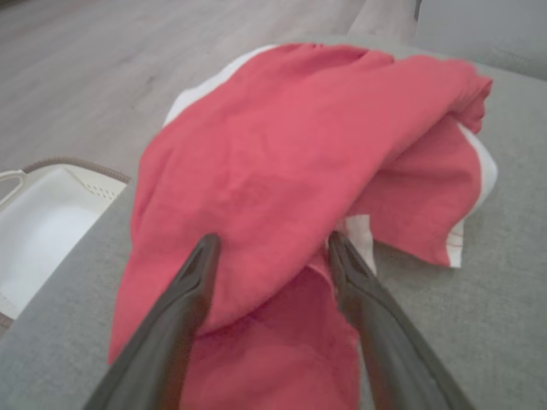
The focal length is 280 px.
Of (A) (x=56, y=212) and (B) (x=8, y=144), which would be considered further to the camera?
(B) (x=8, y=144)

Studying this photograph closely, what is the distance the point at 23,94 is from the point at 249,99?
3.491 ft

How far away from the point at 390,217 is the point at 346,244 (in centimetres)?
4.0

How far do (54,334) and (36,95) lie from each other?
3.337ft

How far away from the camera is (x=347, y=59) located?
0.17 meters

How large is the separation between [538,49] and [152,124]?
31.96 inches

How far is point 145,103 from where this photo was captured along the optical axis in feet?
2.73

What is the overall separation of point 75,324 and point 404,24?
165.2 cm

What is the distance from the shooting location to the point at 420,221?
0.394 ft

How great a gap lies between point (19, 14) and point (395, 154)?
1.81 metres

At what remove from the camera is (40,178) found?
0.46 meters

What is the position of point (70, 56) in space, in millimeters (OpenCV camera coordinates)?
(-724, -533, 982)

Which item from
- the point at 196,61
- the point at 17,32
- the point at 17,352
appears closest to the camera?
the point at 17,352

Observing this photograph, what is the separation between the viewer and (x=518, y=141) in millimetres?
185

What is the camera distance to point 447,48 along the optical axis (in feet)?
1.65

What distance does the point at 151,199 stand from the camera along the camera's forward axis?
4.42 inches

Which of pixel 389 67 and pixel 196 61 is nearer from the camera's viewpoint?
pixel 389 67

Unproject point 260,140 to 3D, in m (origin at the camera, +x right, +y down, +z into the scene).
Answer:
(-0.005, -0.027, 0.117)

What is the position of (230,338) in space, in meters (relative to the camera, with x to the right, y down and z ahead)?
(-0.016, 0.050, 0.102)

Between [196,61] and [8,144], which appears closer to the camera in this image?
[8,144]

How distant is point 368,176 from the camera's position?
95 mm

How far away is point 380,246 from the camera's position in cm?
13.3

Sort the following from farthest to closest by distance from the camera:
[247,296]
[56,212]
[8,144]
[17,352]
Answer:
[8,144] → [56,212] → [17,352] → [247,296]
